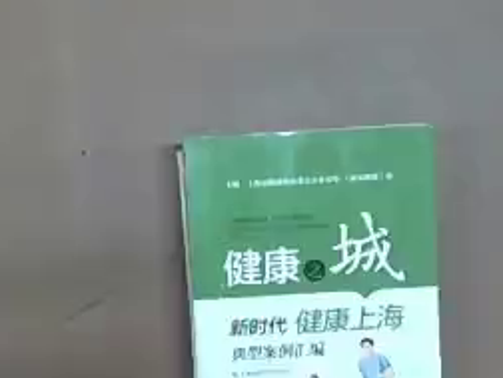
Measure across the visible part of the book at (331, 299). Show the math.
Real size ≈ 17.4 cm
Endpoints: (190, 306), (437, 295)
Size in the image = √((437 - 190)² + (306 - 295)²) = 247 px
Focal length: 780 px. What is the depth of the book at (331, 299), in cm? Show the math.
Distance from the camera = focal length · real size / size in the image = 780 · 17.4 / 247 = 54.9 cm
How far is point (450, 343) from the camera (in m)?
0.585
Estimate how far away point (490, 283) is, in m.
0.583
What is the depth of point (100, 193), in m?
0.575
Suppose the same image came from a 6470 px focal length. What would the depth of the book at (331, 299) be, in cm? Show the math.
Distance from the camera = focal length · real size / size in the image = 6470 · 17.4 / 247 = 455.8 cm
